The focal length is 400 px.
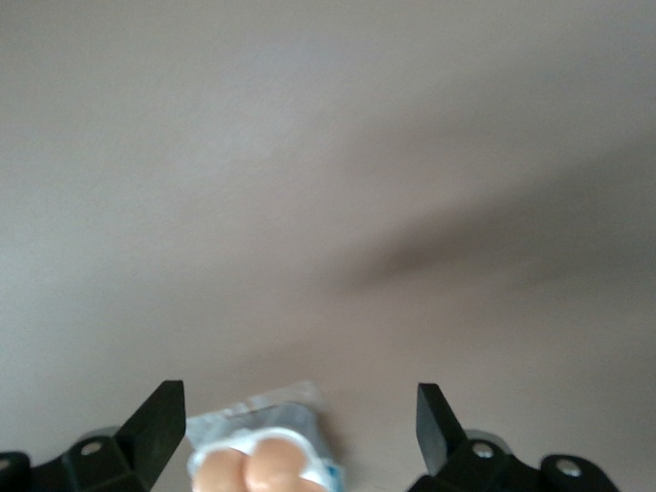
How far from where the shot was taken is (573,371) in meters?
0.278

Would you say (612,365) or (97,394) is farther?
(97,394)

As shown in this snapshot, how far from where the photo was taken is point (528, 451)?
30.4 centimetres

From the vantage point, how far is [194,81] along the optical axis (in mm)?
256

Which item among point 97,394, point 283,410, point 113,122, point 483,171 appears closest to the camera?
point 483,171

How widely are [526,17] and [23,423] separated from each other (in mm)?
526

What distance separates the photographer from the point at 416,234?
0.869ft

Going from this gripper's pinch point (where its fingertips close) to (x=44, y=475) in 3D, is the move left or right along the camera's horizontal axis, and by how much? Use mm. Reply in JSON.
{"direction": "left", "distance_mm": 63}

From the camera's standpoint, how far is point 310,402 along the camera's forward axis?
1.051 ft

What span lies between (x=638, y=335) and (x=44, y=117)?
0.437m

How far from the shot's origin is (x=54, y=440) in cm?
37.8

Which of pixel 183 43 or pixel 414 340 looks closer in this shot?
pixel 183 43

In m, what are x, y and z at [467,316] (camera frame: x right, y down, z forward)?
(0.097, 0.048, 0.278)

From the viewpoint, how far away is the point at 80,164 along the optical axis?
0.286m

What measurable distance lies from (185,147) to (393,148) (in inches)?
5.53

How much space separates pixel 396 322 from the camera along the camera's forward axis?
0.287 metres

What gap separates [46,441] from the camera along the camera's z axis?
0.380m

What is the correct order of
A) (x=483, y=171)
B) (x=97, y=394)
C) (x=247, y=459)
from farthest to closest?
1. (x=97, y=394)
2. (x=247, y=459)
3. (x=483, y=171)

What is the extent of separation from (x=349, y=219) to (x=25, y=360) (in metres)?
0.321

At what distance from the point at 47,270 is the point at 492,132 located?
34.8 centimetres

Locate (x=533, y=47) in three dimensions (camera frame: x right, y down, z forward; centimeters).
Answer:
(11.5, -11.3, 22.2)

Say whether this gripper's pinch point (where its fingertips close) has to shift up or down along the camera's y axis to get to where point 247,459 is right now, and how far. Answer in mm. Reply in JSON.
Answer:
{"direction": "down", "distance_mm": 100}

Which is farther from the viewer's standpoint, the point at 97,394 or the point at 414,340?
the point at 97,394

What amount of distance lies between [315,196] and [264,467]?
0.200m

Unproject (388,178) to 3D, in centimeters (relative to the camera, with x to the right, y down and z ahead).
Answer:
(3.8, -4.4, 25.7)

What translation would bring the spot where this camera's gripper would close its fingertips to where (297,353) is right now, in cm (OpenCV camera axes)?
(-1.4, 2.2, 14.4)

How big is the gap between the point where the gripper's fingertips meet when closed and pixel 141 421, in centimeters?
6.4
